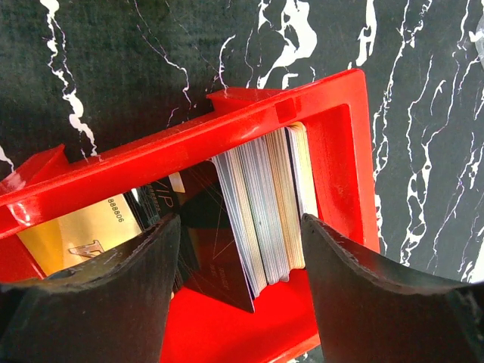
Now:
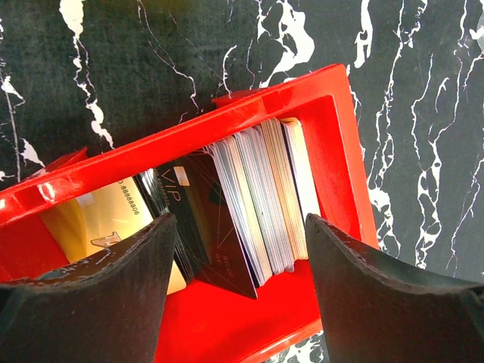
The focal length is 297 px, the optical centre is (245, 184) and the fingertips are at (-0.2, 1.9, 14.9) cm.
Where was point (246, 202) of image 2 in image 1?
[244, 211]
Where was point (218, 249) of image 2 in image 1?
[213, 259]
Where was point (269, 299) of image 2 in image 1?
[264, 310]
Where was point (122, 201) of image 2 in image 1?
[105, 208]
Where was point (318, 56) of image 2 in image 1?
[320, 51]
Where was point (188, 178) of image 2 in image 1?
[184, 185]
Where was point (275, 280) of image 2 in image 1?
[270, 291]
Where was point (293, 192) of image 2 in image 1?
[293, 200]
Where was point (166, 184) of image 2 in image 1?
[158, 189]
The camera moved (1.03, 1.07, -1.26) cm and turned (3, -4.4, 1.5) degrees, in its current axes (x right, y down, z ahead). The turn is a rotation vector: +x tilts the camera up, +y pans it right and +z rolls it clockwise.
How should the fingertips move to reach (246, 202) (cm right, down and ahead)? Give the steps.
Match in image 1: (244, 211)
Lens distortion: small
Without the rotation = (244, 211) rotated by (-3, 4.4, -1.5) degrees = (268, 227)
Parallax in y = 227 - 202 = 25 px
Pixels from centre = 227 - 184 = 43 px
Depth = (focal length * move down - pixels from centre * move ahead) / parallax = (297 * 1.07 - 43 * (-1.26)) / 25 = (317.79 - (-54.18)) / 25 = 371.97 / 25 = 14.9 cm
Right of the camera = (x - centre x) * depth / focal length = (246 - 245) * 14.9 / 297 = 0.1 cm
Down from the camera = (y - centre y) * depth / focal length = (202 - 184) * 14.9 / 297 = 0.9 cm
Offset = (right, down, depth) - fingertips = (0.1, 0.9, 14.9) - (-0.2, 1.9, 14.9) = (0.3, -1.0, 0.0) cm
Between the fingers? maybe
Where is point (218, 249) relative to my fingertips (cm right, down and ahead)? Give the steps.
Match in image 1: (213, 259)
Lens distortion: small
Without the rotation = (213, 259) rotated by (-3, 4.4, -1.5) degrees = (238, 276)
Parallax in y = 276 - 249 = 27 px
Pixels from centre = 276 - 184 = 92 px
Depth = (focal length * move down - pixels from centre * move ahead) / parallax = (297 * 1.07 - 92 * (-1.26)) / 27 = (317.79 - (-115.92)) / 27 = 433.71 / 27 = 16.1 cm
Right of the camera = (x - centre x) * depth / focal length = (218 - 245) * 16.1 / 297 = -1.5 cm
Down from the camera = (y - centre y) * depth / focal length = (249 - 184) * 16.1 / 297 = 3.5 cm
Offset = (right, down, depth) - fingertips = (-1.5, 3.5, 16.1) - (-0.2, 1.9, 14.9) = (-1.3, 1.6, 1.2) cm
Between the fingers? no
